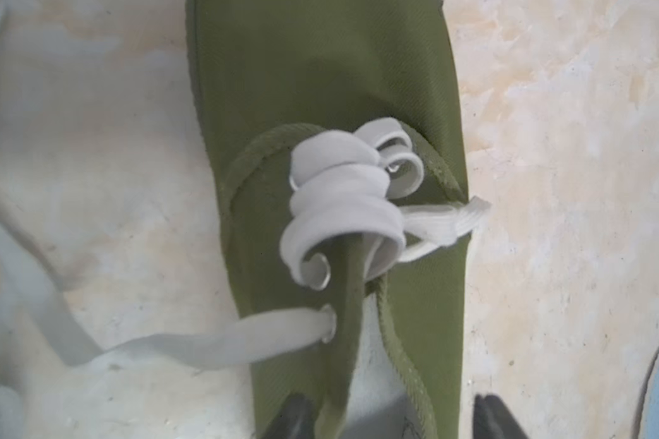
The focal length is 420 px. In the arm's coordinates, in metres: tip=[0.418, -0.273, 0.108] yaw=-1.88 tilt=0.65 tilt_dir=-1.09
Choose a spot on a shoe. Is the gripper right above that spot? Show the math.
Shoe: pixel (335, 31)
Where the gripper would land: (274, 294)
Gap right in the picture ≈ 0.005 m
Gap up in the picture ≈ 0.089 m
Picture right, in the arm's axes = (cos(yaw), sin(yaw)) = (cos(-1.88), sin(-1.88)) = (-0.304, -0.953)
Picture up, in the arm's axes = (-sin(yaw), cos(yaw)) = (0.953, -0.304)
Move = gap right · picture right + gap up · picture up = 0.005 · (-0.304, -0.953) + 0.089 · (0.953, -0.304) = (0.083, -0.032) m
New position = tip + move = (0.418, -0.273) + (0.083, -0.032) = (0.501, -0.305) m
Length of the move = √(0.083² + (-0.032)²) = 0.089 m
Lined up (within 0.02 m)? 0.089 ≥ 0.02, so no
